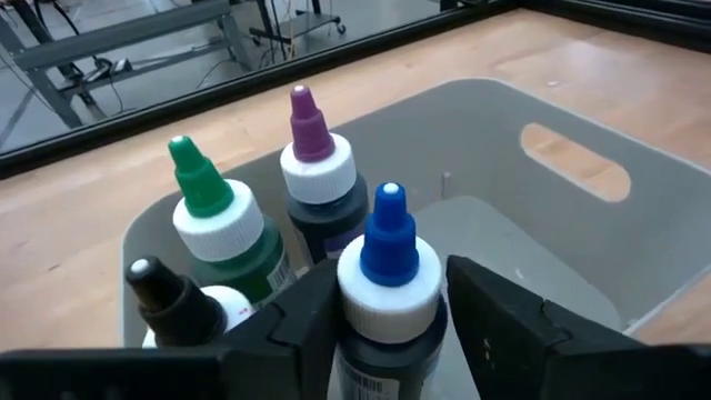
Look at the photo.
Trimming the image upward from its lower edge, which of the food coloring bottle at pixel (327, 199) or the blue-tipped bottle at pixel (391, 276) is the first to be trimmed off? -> the blue-tipped bottle
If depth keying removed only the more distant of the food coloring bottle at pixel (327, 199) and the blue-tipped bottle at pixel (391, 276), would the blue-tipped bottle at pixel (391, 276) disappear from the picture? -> no
